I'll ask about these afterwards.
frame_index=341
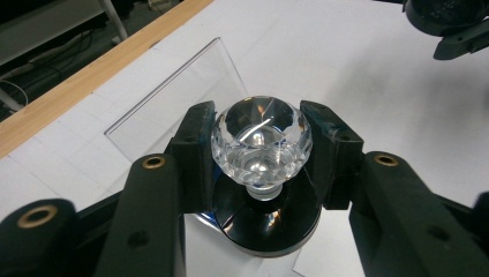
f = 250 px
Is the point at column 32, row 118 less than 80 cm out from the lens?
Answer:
Yes
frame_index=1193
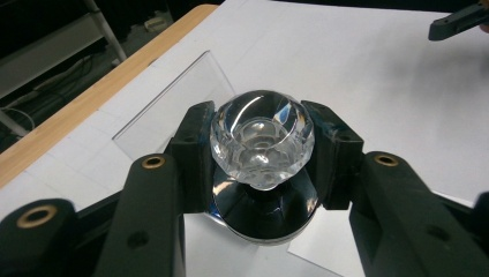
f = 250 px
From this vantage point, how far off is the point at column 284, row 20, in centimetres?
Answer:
That's 48.3 cm.
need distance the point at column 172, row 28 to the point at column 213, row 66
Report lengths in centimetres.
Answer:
roughly 35.5 cm
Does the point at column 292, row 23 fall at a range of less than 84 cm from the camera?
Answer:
Yes
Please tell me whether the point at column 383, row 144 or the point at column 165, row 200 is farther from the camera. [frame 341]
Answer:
The point at column 383, row 144 lies farther out.
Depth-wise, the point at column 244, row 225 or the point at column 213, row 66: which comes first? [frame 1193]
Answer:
The point at column 244, row 225, I think.
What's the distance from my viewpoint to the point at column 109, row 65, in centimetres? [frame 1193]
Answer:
Maybe 177.9 cm.
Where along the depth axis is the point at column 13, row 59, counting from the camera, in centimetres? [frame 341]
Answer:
Maybe 129.7 cm.
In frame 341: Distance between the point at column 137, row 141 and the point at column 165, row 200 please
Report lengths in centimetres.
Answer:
Approximately 14.9 cm.
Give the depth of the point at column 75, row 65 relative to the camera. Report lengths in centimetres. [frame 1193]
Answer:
Close to 164.8 cm.
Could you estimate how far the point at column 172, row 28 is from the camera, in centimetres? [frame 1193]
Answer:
It's roughly 56.2 cm from the lens.
